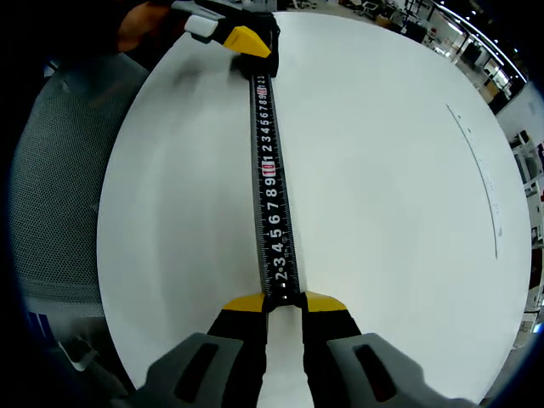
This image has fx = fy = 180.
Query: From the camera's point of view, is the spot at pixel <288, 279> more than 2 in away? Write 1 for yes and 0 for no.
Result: 1
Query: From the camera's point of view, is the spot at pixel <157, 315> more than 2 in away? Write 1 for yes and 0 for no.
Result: 1
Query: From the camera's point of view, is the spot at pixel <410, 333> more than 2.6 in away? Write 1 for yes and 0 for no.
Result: 1
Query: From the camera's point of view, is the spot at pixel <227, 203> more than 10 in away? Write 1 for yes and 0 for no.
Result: 0
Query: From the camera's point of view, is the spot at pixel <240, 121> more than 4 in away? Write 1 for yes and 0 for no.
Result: 1
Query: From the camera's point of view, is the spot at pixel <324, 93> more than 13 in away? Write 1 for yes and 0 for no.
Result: 0
